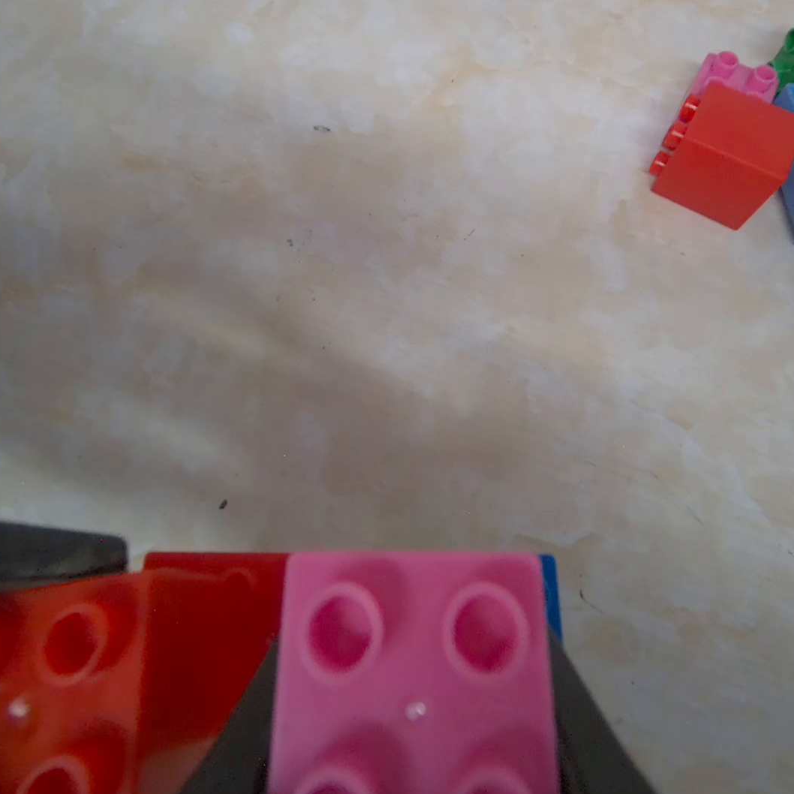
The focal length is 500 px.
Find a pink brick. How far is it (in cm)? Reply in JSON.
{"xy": [411, 696], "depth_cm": 5.9}
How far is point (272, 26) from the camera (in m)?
0.262
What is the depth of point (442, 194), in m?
0.223
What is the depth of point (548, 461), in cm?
18.1
